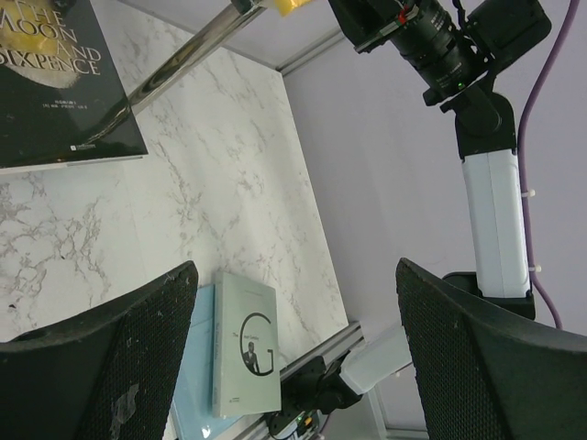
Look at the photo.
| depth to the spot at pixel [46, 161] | 33.2cm. |
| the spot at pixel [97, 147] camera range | 37.5cm. |
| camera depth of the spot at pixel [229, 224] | 68.0cm. |
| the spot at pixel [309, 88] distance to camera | 98.3cm. |
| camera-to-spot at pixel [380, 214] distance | 90.0cm. |
